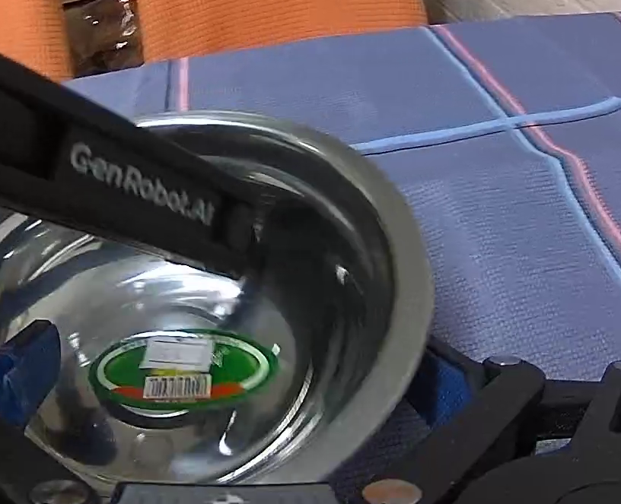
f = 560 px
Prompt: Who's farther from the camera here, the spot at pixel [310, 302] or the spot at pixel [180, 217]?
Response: the spot at pixel [310, 302]

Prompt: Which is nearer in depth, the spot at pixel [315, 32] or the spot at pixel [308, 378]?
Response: the spot at pixel [308, 378]

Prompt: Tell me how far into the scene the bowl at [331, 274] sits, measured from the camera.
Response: 15.2 cm

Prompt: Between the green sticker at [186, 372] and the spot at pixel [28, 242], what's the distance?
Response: 6.4 cm

